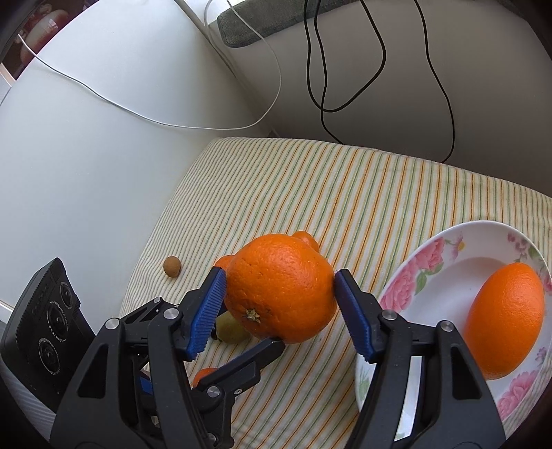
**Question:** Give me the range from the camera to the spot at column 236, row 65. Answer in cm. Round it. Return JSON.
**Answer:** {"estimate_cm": 34}

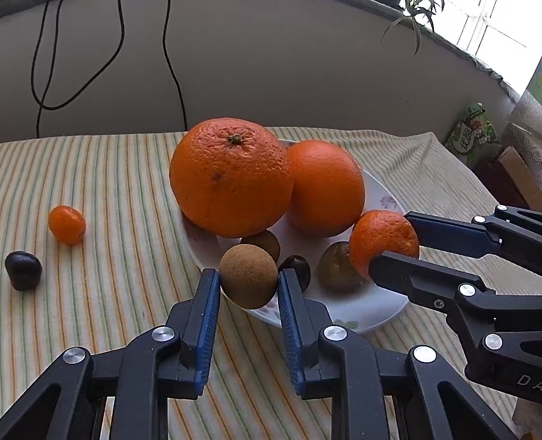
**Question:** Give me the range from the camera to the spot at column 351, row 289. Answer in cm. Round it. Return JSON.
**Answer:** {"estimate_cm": 19}

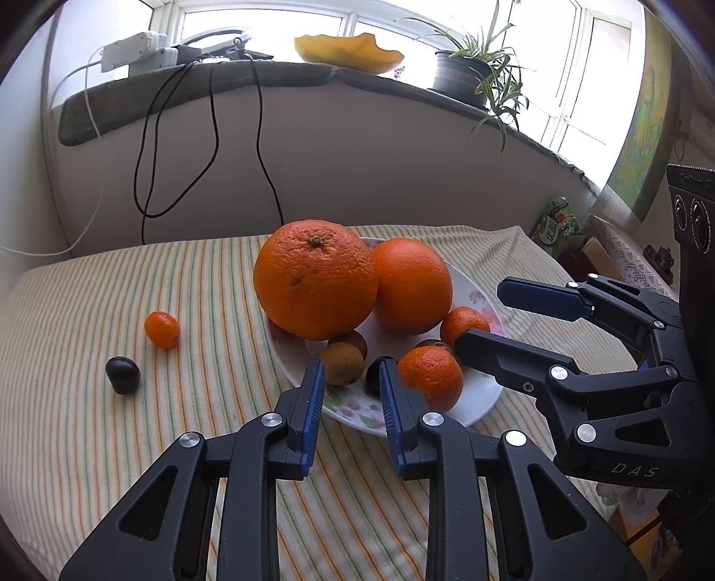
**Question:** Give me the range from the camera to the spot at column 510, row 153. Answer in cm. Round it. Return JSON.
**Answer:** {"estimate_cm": 49}

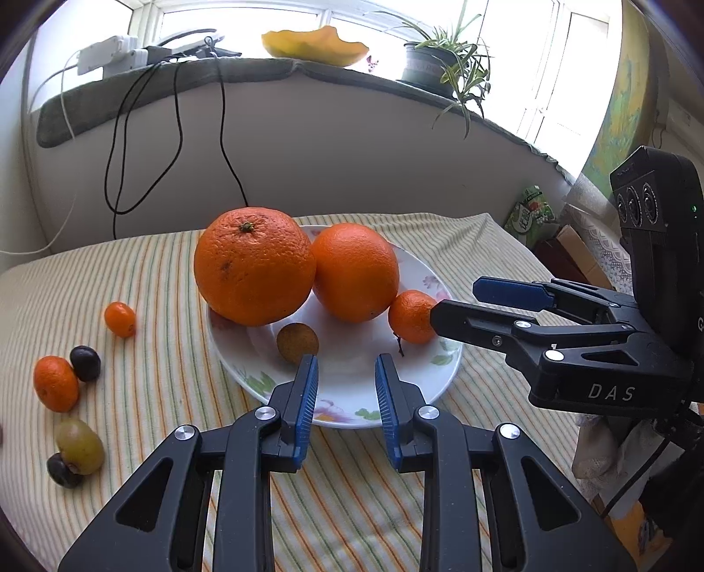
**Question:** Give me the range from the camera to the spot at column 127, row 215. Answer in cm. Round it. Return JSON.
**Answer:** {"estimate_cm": 31}

